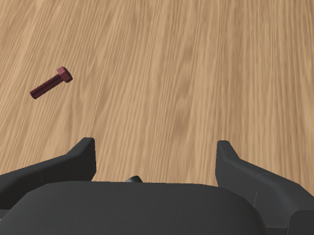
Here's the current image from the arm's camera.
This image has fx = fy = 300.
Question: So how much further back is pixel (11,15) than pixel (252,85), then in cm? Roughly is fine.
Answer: About 12cm.

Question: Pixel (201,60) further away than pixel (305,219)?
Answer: Yes.

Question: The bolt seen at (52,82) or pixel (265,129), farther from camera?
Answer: The bolt seen at (52,82).

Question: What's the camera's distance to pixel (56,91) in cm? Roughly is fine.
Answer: About 26cm.

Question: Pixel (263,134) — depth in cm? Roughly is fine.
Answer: About 19cm.

